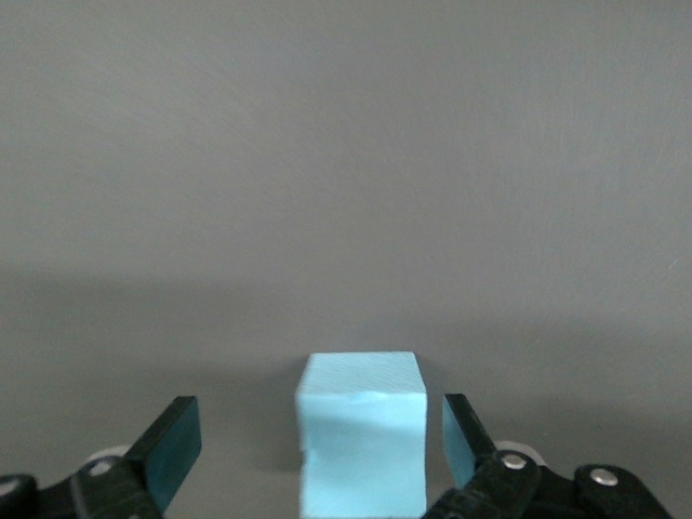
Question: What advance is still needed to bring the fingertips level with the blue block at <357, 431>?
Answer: 3.3 cm

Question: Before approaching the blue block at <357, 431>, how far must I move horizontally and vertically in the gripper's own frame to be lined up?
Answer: Right 1.4 cm and down 2.0 cm

